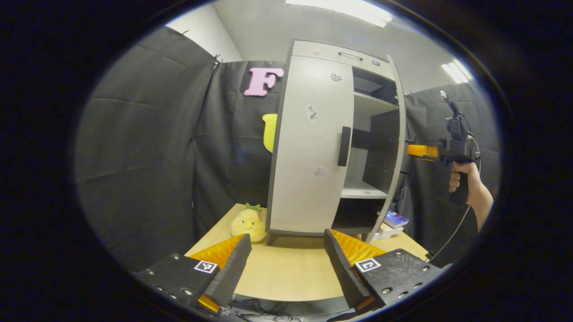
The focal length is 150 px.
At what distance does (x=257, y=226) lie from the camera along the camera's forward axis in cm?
64.4

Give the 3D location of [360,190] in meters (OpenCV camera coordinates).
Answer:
(0.347, 0.149, 0.592)

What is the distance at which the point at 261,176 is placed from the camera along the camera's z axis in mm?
1093

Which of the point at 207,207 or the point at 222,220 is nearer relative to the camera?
the point at 222,220

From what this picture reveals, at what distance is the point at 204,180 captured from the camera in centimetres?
104.7

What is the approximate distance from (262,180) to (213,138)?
54.8 cm

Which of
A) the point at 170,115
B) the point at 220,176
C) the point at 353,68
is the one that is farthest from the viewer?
the point at 220,176

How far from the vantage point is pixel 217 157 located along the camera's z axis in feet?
3.398

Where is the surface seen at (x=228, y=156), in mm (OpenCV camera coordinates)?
(-442, -51, 1045)

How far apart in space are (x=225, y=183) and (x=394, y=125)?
1.212 metres

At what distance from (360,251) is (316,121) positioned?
462 millimetres

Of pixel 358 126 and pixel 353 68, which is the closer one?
pixel 353 68

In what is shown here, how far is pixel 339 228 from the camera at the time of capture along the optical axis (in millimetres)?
565

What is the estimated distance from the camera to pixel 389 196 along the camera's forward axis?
19.80 inches

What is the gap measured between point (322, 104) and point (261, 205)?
3.265ft

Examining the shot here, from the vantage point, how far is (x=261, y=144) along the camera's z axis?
41.28 inches

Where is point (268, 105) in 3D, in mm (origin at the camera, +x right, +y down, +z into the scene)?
(-133, -501, 1018)

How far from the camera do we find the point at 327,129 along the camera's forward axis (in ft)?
1.570

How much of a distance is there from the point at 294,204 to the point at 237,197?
740mm

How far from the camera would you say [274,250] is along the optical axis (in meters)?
0.585

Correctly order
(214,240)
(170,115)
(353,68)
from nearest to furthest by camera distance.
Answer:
(353,68)
(214,240)
(170,115)

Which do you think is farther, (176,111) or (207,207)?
(207,207)

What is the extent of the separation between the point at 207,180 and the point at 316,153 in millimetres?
957
